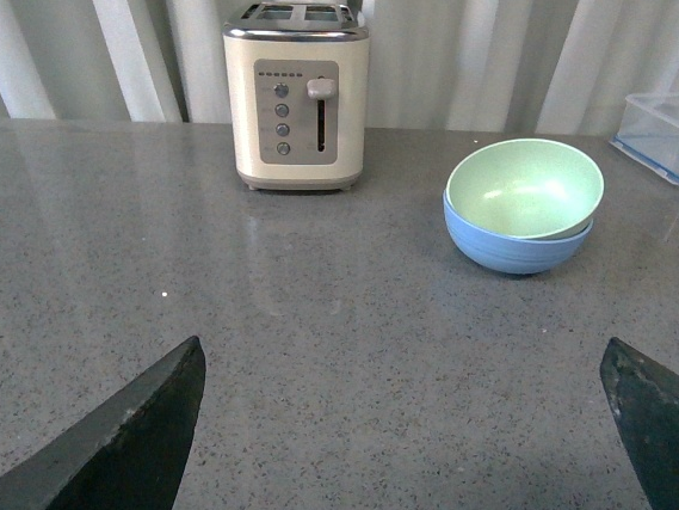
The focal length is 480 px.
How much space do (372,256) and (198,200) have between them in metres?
0.224

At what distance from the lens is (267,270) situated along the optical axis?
0.435 metres

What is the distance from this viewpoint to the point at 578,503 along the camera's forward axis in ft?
0.839

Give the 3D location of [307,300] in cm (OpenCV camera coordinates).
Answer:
(-2.7, 3.8, 39.9)

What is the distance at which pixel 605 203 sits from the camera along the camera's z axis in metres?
0.571

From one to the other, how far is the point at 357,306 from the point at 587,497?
8.08 inches

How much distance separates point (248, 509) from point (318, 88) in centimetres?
37.1

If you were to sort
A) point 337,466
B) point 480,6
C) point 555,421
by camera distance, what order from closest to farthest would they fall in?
point 337,466, point 555,421, point 480,6

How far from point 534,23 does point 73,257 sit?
2.255 ft

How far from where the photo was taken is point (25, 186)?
1.873 feet

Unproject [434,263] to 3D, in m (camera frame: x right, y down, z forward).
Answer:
(0.090, 0.008, 0.448)

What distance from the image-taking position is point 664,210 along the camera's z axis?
0.556 metres

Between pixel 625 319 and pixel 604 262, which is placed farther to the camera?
pixel 604 262

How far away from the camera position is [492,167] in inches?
18.40

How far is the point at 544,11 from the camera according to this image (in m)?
0.695

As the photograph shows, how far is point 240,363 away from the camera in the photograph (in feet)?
1.110

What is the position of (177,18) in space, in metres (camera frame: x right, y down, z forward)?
(-0.233, -0.339, 0.686)

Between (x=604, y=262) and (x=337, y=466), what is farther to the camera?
(x=604, y=262)

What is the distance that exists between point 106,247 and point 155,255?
0.168ft

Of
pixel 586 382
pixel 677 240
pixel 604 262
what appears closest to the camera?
pixel 586 382

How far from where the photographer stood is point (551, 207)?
45.4 centimetres

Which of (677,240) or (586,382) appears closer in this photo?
(586,382)

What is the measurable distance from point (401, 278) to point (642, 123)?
51.5cm
